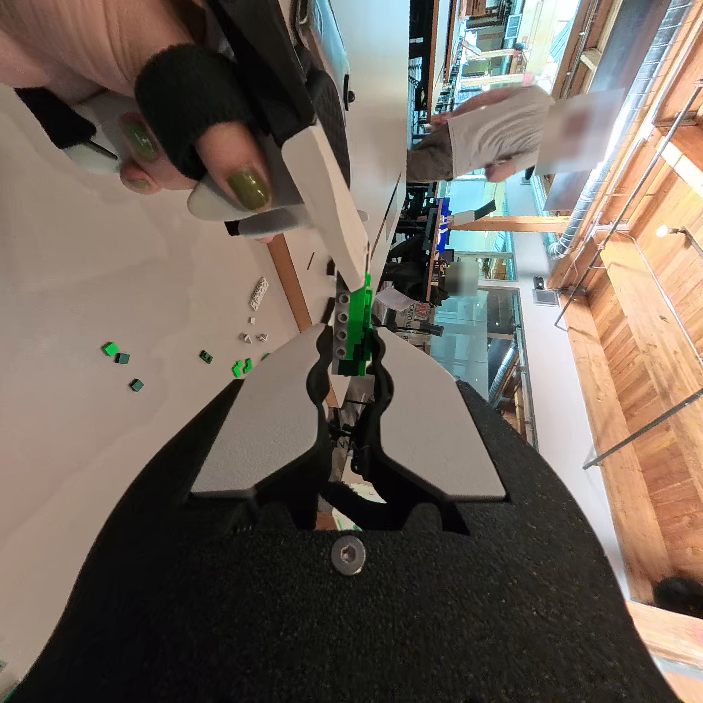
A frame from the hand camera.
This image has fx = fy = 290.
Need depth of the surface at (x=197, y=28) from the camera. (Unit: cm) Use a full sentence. The surface at (x=197, y=28) has a depth from the camera of 9.9 cm.
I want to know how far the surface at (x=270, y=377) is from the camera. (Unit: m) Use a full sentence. The surface at (x=270, y=377) lies at roughly 0.095 m from the camera.
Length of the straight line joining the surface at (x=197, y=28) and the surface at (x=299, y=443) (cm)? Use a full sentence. The vector from the surface at (x=197, y=28) to the surface at (x=299, y=443) has a length of 13.9 cm.
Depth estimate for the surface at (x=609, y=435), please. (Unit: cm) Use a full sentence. The camera sees the surface at (x=609, y=435) at a depth of 370.9 cm.
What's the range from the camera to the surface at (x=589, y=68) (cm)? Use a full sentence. Measured from the camera, the surface at (x=589, y=68) is 466.0 cm away.
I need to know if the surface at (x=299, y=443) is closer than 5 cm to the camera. No.
